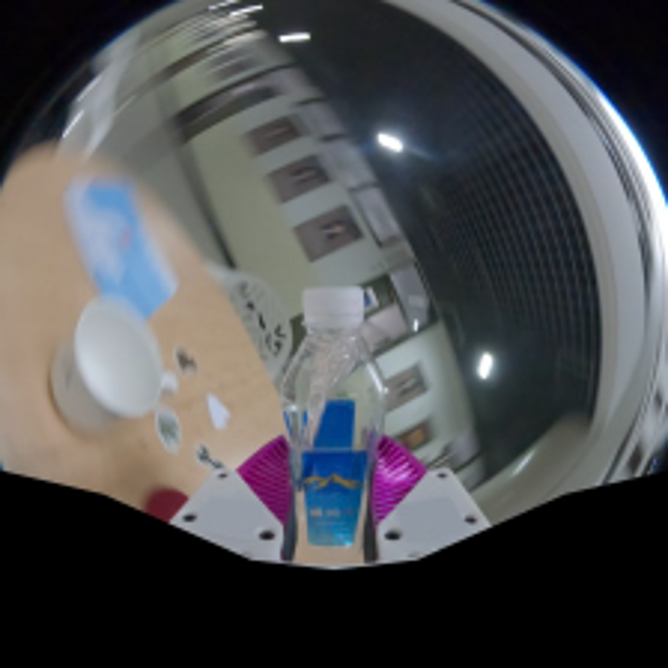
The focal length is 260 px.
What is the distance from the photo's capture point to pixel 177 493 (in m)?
0.269
